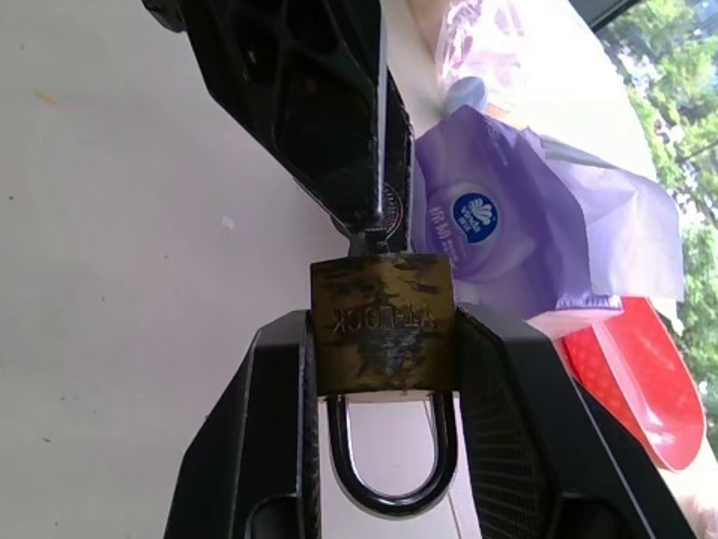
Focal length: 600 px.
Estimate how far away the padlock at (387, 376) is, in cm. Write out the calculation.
True size ≈ 4.3 cm
Endpoints: (381, 256), (395, 517)
Size in the image = √((395 − 381)² + (517 − 256)²) = 261 px
Depth = focal length × true size / size in the image = 600 × 4.3 / 261 = 9.9 cm
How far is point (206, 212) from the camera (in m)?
0.25
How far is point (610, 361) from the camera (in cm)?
40.3
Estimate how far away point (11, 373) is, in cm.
17.2
